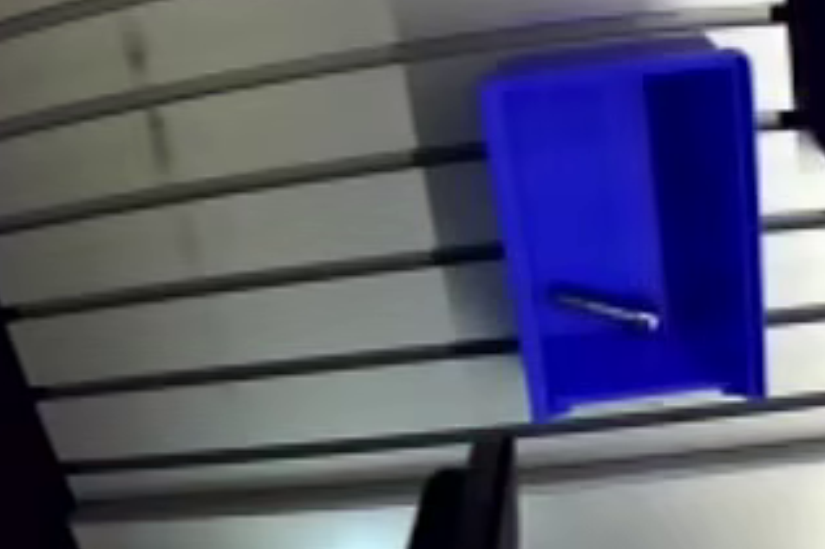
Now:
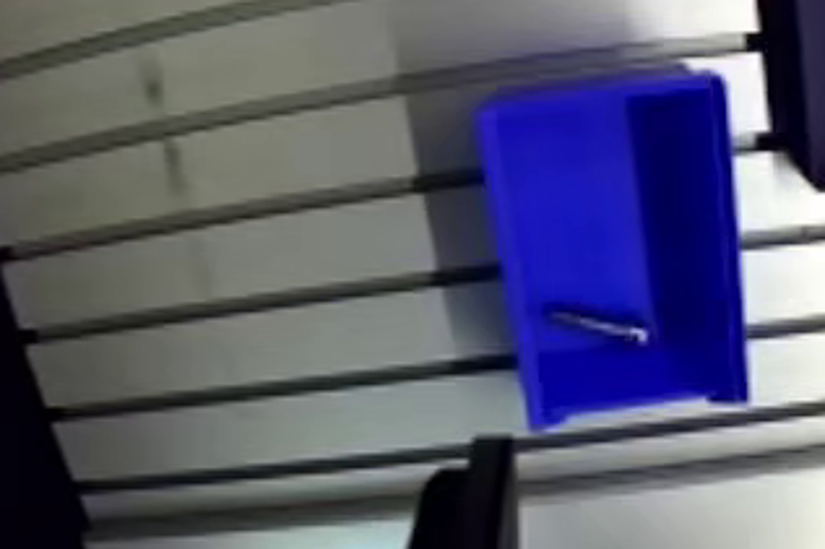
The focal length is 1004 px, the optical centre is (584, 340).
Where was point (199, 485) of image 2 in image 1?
[188, 466]
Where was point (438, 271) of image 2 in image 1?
[437, 250]
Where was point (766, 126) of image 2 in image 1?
[790, 104]
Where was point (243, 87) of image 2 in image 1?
[232, 54]
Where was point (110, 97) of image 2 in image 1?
[92, 65]
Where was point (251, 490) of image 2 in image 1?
[241, 473]
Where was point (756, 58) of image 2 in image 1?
[781, 31]
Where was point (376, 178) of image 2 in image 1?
[371, 151]
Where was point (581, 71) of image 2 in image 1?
[594, 41]
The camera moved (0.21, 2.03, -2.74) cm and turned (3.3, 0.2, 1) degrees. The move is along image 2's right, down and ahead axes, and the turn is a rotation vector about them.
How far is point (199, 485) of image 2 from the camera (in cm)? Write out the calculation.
In image 1: (188, 466)
Lens distortion: too large to triangulate
Depth by eye ≈ 54.6 cm
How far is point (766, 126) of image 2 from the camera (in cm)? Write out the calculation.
In image 1: (790, 104)
Lens distortion: too large to triangulate
Depth by eye ≈ 47.3 cm
